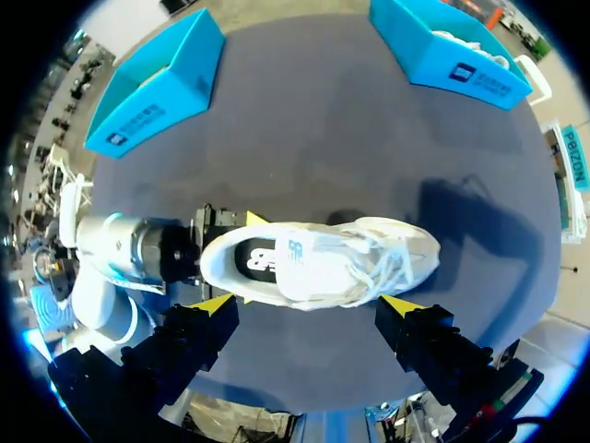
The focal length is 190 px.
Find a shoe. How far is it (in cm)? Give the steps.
Position in the image: (341, 265)
Edges: (317, 225), (323, 307)
Size in pixels = √((323 − 317)² + (307 − 225)²) = 82 px
True size ≈ 7.7 cm
Distance = focal length × true size / size in pixels = 190 × 7.7 / 82 = 17.8 cm
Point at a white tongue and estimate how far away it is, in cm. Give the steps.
Position in the image: (310, 269)
Edges: (275, 265), (349, 263)
Size in pixels = √((349 − 275)² + (265 − 263)²) = 74 px
True size ≈ 7.0 cm
Distance = focal length × true size / size in pixels = 190 × 7.0 / 74 = 18.0 cm
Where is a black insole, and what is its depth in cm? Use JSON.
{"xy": [254, 253], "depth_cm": 24.3}
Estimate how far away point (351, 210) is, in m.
0.274
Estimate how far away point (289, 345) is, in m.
0.275
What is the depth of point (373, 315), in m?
0.265
